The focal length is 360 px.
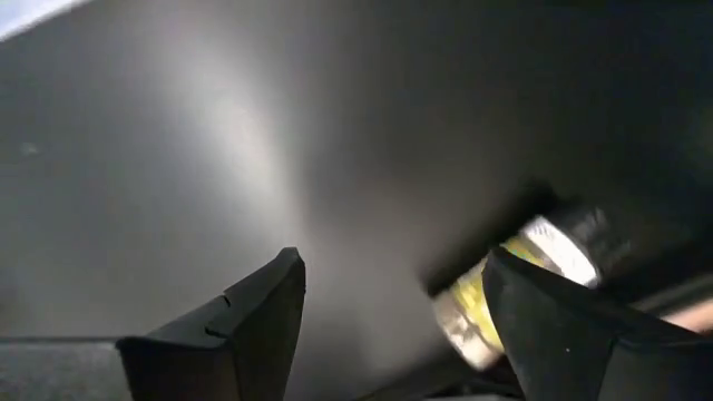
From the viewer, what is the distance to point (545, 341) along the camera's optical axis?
75 millimetres

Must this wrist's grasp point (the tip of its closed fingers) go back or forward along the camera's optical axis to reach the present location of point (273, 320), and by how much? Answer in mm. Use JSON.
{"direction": "back", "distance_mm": 34}

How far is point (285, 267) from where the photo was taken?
89mm

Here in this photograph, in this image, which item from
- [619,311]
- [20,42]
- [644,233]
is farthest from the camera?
[644,233]

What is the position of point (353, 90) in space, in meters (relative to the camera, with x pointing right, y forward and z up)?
(-0.004, 0.213, 0.067)

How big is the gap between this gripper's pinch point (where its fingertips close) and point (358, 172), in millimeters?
120

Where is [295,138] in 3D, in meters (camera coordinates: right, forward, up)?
(-0.038, 0.216, 0.039)

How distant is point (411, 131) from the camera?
219 millimetres

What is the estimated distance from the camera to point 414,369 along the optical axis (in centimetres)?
25.3

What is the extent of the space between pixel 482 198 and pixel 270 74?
0.151 meters

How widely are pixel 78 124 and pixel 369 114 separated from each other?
6.72 inches

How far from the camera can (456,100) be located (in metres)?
0.217

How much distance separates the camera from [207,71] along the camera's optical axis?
0.676 feet

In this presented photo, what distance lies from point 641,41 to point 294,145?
0.712 feet

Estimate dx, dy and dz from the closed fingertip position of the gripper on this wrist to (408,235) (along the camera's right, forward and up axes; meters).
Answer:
(0.021, 0.123, -0.001)

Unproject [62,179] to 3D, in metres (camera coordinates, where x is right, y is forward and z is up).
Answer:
(-0.179, 0.215, 0.014)

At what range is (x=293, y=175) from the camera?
22.1 centimetres

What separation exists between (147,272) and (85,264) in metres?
0.039

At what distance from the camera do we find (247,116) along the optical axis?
212 millimetres

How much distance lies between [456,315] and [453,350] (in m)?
0.054

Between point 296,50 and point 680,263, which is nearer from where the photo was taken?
point 296,50

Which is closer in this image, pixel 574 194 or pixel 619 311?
pixel 619 311

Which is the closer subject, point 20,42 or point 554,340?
point 554,340

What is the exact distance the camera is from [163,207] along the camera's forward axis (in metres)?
0.221

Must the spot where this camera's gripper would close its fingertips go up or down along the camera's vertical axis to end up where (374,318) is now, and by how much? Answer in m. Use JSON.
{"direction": "down", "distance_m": 0.058}

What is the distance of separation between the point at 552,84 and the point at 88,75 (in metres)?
0.272

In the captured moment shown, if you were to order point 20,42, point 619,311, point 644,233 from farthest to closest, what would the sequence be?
point 644,233, point 20,42, point 619,311
